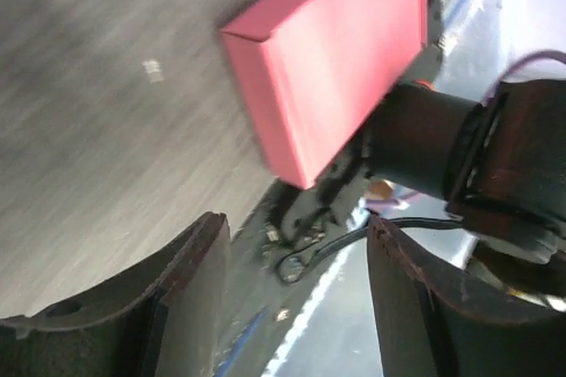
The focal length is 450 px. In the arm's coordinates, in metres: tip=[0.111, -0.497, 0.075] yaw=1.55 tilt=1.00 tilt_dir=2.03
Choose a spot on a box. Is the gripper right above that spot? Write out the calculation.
Box: at (320, 48)
Spot straight below the gripper: (180, 176)
Offset right in the picture ~ 0.058 m
Offset up in the picture ~ 0.042 m
Picture right, in the arm's axes = (cos(yaw), sin(yaw)) = (cos(1.55), sin(1.55)) = (0.021, 1.000)
Picture up, in the arm's axes = (-sin(yaw), cos(yaw)) = (-1.000, 0.021)
Move = offset right * picture right + offset up * picture up = 0.058 * (0.021, 1.000) + 0.042 * (-1.000, 0.021) = (-0.041, 0.059) m
Target = tip + move = (0.111, -0.497) + (-0.041, 0.059) = (0.070, -0.438) m
Distance to move = sqrt((-0.041)**2 + 0.059**2) = 0.072 m
Lined up (within 0.02 m)? 0.072 >= 0.02, so no
